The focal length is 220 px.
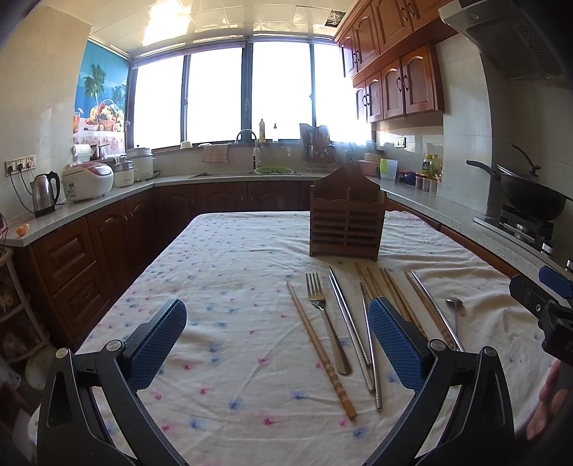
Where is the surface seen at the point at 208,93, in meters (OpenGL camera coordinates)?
(-0.683, 1.455, -1.852)

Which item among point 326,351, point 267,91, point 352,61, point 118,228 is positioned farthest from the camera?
point 267,91

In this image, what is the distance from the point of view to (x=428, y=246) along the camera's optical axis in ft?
1.545

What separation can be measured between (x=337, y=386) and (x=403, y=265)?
1.001ft

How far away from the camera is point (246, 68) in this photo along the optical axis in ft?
5.774

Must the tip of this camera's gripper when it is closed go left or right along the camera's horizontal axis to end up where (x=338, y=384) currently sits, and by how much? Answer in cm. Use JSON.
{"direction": "right", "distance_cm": 6.0}

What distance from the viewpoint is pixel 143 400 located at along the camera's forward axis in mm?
135

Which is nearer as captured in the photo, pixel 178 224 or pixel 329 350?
pixel 329 350

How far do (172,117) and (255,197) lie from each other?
4.684 feet

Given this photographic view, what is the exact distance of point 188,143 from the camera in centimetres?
190.6

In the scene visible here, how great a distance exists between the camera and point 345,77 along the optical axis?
63.16 inches

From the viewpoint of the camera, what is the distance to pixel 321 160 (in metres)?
1.764

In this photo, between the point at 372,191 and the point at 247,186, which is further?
the point at 247,186

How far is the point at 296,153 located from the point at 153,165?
4.337 ft

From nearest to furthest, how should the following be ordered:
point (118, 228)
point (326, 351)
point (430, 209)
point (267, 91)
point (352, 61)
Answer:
point (326, 351)
point (430, 209)
point (118, 228)
point (352, 61)
point (267, 91)

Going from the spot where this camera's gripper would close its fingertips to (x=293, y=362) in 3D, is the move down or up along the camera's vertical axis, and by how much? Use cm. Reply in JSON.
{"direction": "down", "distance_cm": 9.5}

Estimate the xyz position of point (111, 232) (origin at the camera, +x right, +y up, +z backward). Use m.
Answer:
(-0.893, 0.014, -0.961)

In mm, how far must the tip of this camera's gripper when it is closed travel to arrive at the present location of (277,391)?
113

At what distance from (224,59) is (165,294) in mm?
2413

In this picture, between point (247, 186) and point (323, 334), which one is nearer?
point (323, 334)

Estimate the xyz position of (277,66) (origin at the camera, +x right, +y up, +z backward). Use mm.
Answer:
(17, 1722, -1774)

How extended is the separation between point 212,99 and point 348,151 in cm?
143.9

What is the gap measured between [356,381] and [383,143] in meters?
2.244

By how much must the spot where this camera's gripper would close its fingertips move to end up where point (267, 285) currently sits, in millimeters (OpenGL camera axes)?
(-12, -43, -210)

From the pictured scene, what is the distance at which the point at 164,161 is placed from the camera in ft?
6.211

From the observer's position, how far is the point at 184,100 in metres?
1.839

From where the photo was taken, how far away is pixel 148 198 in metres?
1.364
